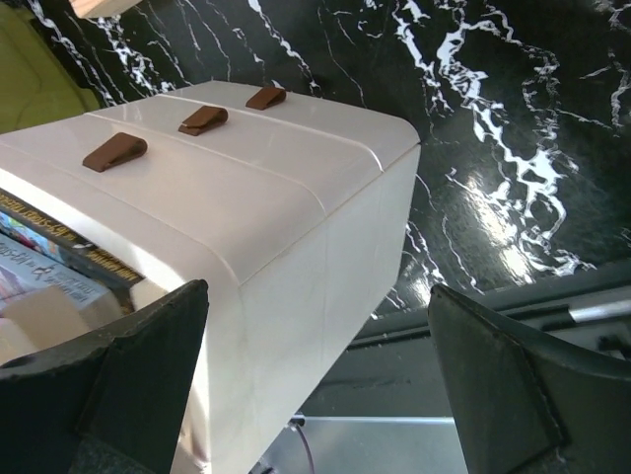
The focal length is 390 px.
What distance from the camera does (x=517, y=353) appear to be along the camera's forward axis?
0.08 meters

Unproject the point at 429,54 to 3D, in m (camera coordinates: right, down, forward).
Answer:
(0.087, -0.148, 0.304)

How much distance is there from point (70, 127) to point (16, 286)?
0.14 meters

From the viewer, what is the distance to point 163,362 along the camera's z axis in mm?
109

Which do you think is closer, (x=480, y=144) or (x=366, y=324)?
(x=480, y=144)

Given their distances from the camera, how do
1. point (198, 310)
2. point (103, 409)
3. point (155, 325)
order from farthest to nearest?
1. point (198, 310)
2. point (155, 325)
3. point (103, 409)

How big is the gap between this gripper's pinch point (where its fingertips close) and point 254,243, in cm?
5.8

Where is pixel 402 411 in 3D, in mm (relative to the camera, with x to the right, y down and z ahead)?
(116, 235, 532)

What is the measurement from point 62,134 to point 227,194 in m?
0.17

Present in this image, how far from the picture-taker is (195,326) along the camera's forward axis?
137 mm

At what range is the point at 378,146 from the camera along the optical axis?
0.971 feet

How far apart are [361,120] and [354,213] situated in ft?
0.34

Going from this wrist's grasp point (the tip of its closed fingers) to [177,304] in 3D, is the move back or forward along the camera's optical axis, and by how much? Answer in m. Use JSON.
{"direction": "back", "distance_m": 0.028}

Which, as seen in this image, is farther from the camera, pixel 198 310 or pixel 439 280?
pixel 439 280

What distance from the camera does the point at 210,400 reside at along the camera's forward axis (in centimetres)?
19.3

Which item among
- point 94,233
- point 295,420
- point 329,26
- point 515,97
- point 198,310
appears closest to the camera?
point 198,310

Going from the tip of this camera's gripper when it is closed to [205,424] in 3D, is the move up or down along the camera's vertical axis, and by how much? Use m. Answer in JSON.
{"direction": "down", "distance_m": 0.076}

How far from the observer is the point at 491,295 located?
1.234ft

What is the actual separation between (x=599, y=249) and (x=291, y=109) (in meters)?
0.28

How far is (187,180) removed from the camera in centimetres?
23.1

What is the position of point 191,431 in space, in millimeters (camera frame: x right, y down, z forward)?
(-70, 104, 210)

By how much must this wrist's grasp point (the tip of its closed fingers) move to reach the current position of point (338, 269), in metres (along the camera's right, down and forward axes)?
(0.015, 0.000, 0.127)

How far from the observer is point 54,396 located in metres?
0.07

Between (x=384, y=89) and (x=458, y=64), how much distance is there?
0.07 m

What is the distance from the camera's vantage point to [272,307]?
0.21m

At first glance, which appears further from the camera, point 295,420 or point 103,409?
point 295,420

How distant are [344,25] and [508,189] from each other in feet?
0.65
